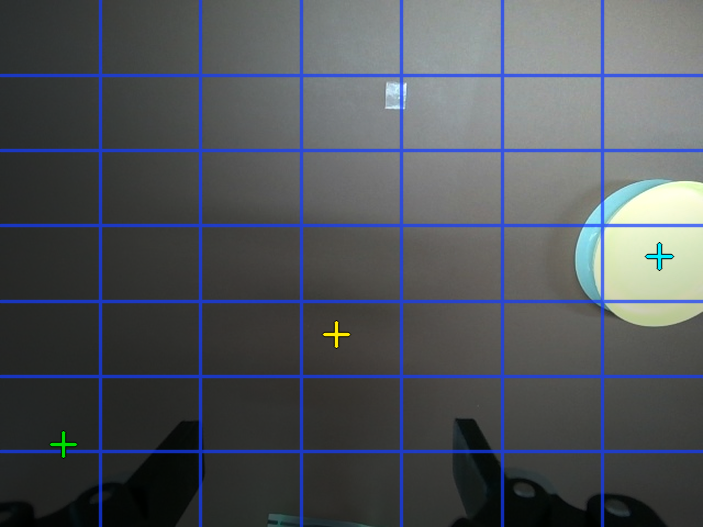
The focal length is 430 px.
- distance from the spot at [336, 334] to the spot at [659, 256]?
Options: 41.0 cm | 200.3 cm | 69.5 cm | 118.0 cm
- 41.0 cm
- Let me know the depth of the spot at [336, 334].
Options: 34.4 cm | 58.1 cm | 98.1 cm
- 58.1 cm
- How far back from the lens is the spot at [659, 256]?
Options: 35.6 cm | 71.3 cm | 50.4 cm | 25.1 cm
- 50.4 cm
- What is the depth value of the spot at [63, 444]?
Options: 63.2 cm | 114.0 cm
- 63.2 cm
